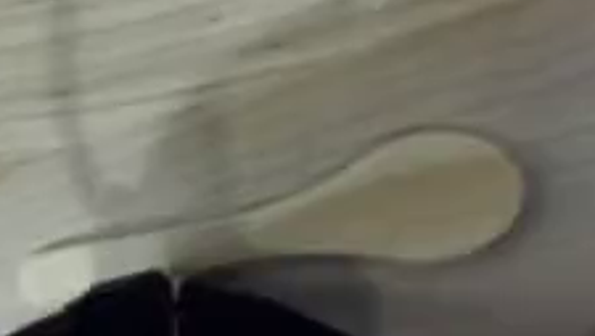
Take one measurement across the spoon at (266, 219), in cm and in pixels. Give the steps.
Actual size ≈ 10.9 cm
Opposite edges: (31, 253), (525, 182)
Apparent size = √((525 − 31)² + (253 − 182)²) = 499 px
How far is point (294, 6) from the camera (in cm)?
18.7
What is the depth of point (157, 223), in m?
0.21
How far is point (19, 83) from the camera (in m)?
0.21
